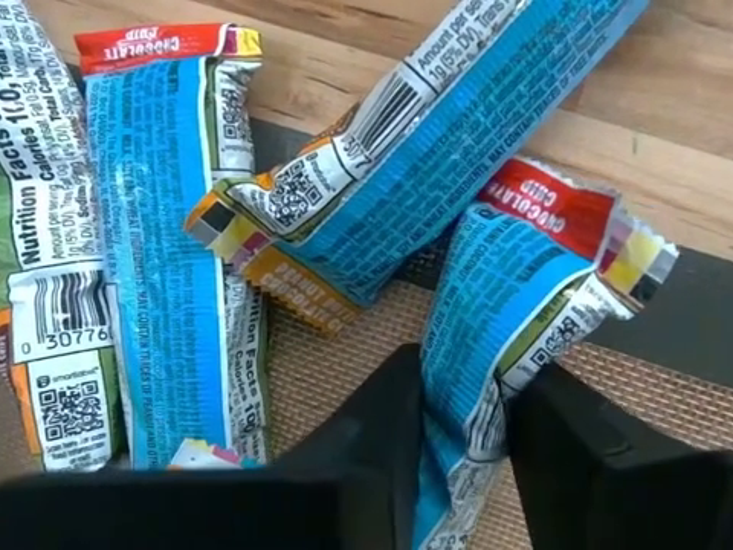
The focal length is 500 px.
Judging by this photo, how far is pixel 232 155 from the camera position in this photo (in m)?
0.105

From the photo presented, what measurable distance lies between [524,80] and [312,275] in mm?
56

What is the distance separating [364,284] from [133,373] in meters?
0.052

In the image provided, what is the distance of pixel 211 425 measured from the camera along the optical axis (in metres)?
0.105

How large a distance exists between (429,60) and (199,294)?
0.064 meters

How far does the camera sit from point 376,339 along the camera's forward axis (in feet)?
0.387

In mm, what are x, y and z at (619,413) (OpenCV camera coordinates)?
(36, 20, 68)

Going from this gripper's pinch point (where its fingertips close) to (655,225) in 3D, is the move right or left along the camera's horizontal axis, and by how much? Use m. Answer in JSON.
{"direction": "right", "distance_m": 0.040}

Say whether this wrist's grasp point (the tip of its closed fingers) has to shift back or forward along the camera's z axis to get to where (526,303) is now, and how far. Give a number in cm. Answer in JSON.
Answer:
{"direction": "back", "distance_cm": 2.8}

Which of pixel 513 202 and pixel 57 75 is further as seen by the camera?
pixel 57 75

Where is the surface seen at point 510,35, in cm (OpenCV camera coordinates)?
(2.3, -3.8, 7.6)

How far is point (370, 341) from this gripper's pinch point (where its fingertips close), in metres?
0.022

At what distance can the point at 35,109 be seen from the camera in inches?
4.27

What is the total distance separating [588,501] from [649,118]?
77mm

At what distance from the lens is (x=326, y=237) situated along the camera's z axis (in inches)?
3.66

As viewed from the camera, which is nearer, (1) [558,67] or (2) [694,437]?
(1) [558,67]

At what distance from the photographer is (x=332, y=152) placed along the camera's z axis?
0.296 ft

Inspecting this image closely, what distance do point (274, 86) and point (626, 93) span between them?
0.252 feet

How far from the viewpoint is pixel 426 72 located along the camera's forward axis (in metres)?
0.081

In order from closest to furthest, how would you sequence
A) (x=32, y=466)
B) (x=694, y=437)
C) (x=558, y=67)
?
(x=558, y=67) < (x=694, y=437) < (x=32, y=466)

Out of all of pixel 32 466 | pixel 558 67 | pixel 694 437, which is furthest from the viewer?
pixel 32 466

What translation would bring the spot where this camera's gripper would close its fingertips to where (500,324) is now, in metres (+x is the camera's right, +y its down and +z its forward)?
(0.002, -0.011, -0.027)

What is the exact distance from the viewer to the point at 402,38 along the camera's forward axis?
10.7 cm

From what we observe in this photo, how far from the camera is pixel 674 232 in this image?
0.321 feet

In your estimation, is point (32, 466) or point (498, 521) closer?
point (498, 521)

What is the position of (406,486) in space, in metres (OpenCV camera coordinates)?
(0.006, 0.032, 0.074)
